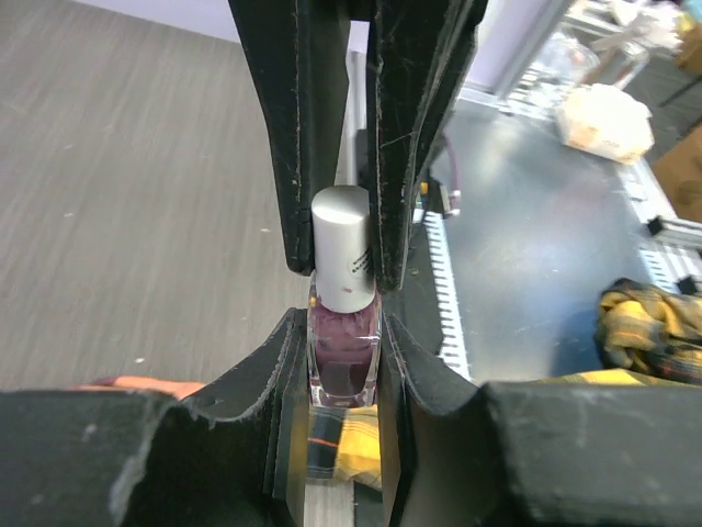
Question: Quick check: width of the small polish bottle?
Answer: About 1.9 centimetres.

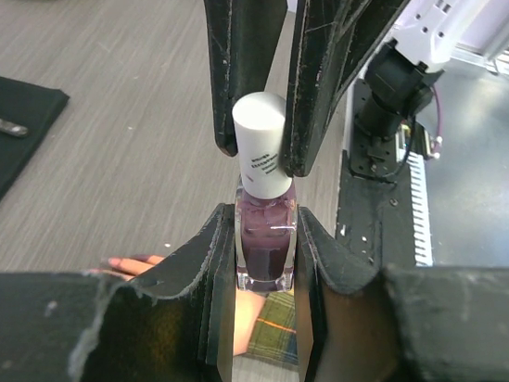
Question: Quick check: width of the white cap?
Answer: About 1.3 centimetres.

